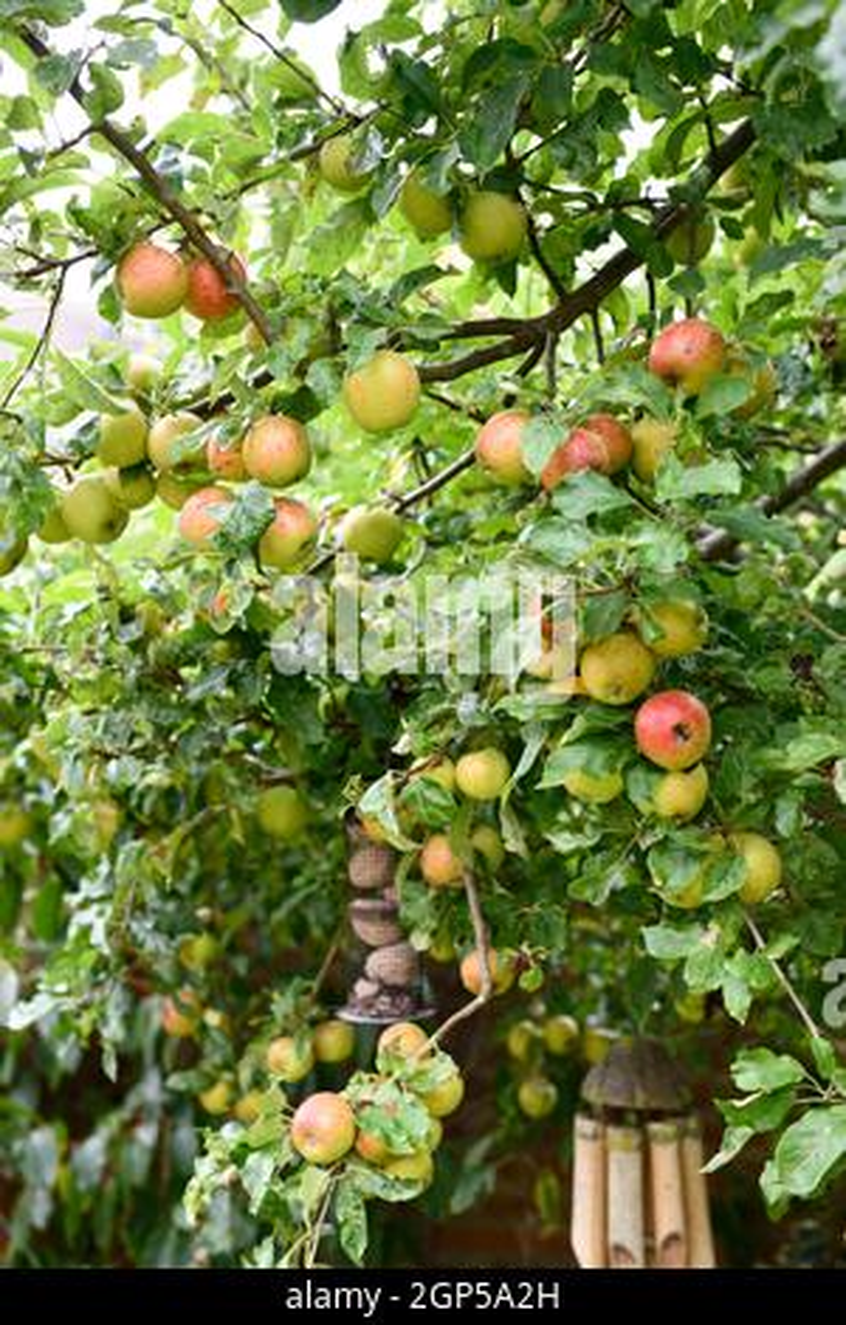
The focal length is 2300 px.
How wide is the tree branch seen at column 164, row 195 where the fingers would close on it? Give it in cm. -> about 1.5 cm
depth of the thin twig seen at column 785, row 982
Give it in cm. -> about 183.1 cm
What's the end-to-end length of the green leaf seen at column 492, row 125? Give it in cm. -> about 8.6 cm
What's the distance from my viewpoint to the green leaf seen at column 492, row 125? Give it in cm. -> about 194.8 cm
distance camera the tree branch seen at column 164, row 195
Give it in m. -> about 1.941 m
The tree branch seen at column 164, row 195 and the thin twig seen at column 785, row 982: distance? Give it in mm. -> about 831 mm
